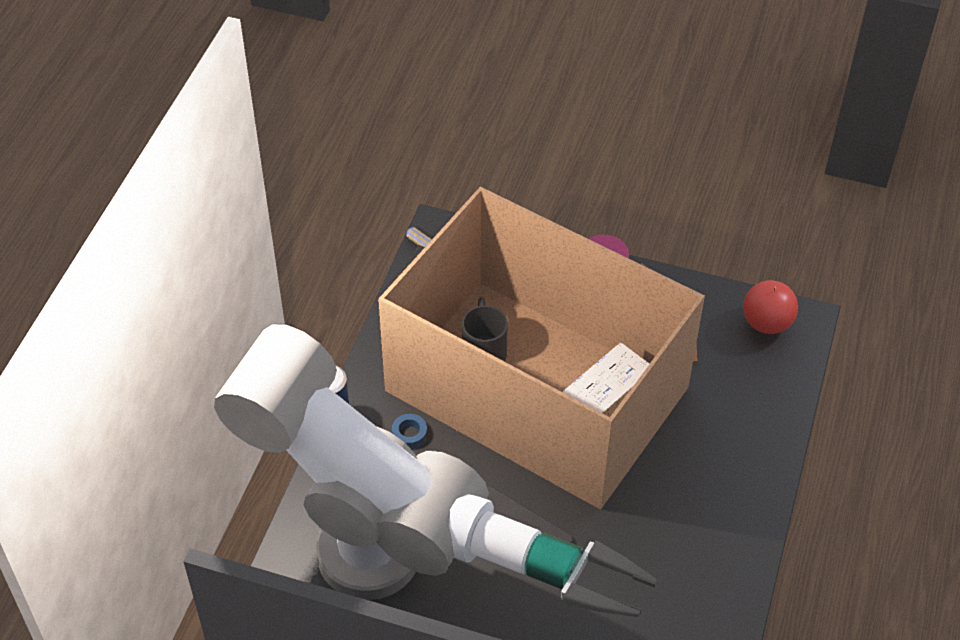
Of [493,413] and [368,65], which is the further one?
[368,65]

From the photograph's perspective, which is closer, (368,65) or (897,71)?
(897,71)

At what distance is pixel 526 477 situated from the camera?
2335 millimetres

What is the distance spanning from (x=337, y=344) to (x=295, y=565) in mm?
1121

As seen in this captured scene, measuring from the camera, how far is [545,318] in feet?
8.25

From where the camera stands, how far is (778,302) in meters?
2.45

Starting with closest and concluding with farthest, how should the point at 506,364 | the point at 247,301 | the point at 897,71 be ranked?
the point at 506,364, the point at 247,301, the point at 897,71

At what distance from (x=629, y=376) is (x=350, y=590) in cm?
51.6

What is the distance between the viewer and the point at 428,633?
6.357 ft

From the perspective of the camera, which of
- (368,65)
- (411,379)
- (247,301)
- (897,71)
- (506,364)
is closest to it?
(506,364)

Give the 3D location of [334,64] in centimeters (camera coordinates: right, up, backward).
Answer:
(-34.9, 61.4, -385.1)

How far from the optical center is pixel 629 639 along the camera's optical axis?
217.4cm

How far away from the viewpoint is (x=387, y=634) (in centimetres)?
197.4

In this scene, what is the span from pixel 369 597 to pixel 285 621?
0.19 m

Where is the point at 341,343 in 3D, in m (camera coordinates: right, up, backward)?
(-0.287, -0.049, -3.325)

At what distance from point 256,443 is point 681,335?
623mm

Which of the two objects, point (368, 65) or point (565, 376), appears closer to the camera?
point (565, 376)

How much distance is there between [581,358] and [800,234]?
121.1 cm

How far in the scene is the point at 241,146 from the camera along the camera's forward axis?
2.63 metres

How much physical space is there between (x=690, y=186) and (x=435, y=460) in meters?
1.69

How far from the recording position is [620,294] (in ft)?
7.76

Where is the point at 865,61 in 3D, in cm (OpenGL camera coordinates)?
(80.5, 54.0, -334.9)

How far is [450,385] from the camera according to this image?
7.568ft
